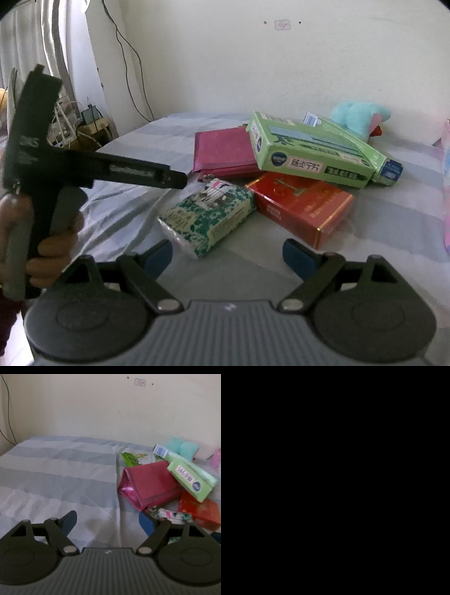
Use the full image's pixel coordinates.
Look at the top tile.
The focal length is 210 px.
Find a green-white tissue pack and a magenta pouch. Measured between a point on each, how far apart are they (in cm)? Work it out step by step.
Green-white tissue pack: at (208, 216), depth ≈ 16.9 cm
Magenta pouch: at (222, 152), depth ≈ 23.9 cm
Offset in the image plane ≈ 6.8 cm
Depth offset = 23.9 − 16.9 = 7.0 cm
Distance = √(offset in the image plane² + depth offset²) = √(6.8² + 7.0²) = 9.8 cm
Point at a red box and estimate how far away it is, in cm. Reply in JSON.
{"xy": [301, 206], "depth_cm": 16.6}
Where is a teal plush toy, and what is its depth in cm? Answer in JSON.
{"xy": [360, 118], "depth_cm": 25.6}
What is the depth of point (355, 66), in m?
0.284
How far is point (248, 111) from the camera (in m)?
0.496
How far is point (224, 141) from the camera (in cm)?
24.4
